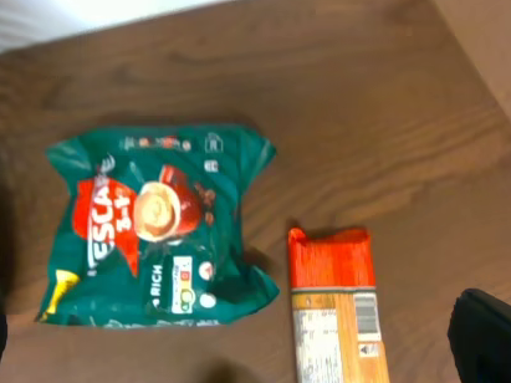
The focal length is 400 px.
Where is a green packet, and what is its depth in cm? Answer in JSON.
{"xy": [149, 269], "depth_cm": 35.0}
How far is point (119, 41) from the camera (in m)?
0.539
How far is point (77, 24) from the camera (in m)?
0.525
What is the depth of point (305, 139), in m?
0.495
